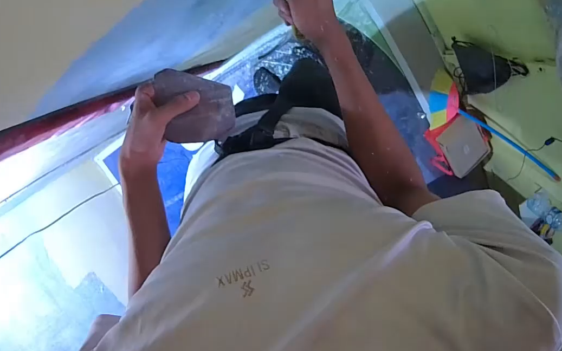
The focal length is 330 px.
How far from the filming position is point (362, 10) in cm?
180.7

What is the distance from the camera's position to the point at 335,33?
0.39 metres

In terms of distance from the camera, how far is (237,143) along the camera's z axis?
446 millimetres

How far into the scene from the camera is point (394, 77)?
6.426 ft

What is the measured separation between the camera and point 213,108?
40.1cm

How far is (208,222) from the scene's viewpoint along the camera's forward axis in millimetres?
308

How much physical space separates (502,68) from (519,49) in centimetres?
18.8

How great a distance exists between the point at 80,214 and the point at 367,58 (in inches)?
98.67

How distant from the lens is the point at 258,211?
0.968ft

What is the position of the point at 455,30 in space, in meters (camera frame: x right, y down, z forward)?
(0.922, -0.704, 1.425)

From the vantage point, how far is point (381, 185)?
432 mm

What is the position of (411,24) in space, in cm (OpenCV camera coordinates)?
(83.2, -90.2, 179.8)

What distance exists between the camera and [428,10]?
5.466 ft

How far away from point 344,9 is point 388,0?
0.30 metres

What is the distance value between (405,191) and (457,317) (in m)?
0.26

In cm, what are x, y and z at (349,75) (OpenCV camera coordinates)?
(8.8, -12.4, 40.1)

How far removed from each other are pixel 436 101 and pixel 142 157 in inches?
78.13
